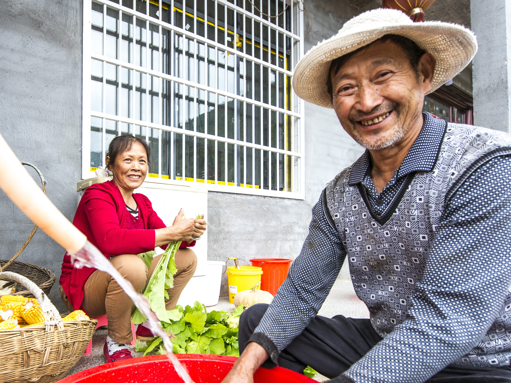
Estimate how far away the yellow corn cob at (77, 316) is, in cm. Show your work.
Endpoints: (62, 319), (89, 317)
Real span ≈ 13.9 cm
Span in pixels = sqrt((89 - 62)^2 + (319 - 317)^2) = 27 px
Focal length ≈ 360 px
Distance from the camera = focal length * real span / span in pixels = 360 * 13.9 / 27 = 185.3 cm
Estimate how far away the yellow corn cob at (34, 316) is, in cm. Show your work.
Endpoints: (21, 315), (43, 315)
Real span ≈ 11.2 cm
Span in pixels = 43 - 21 = 22 px
Distance from the camera = focal length * real span / span in pixels = 360 * 11.2 / 22 = 183.3 cm
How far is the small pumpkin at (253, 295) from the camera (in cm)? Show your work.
Endpoints: (236, 306), (265, 291)
Real span ≈ 30.9 cm
Span in pixels = sqrt((265 - 236)^2 + (306 - 291)^2) = 33 px
Distance from the camera = focal length * real span / span in pixels = 360 * 30.9 / 33 = 337.1 cm
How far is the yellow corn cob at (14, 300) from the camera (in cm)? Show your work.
Endpoints: (0, 298), (26, 298)
Real span ≈ 14.3 cm
Span in pixels = 26 - 0 = 26 px
Distance from the camera = focal length * real span / span in pixels = 360 * 14.3 / 26 = 198.0 cm
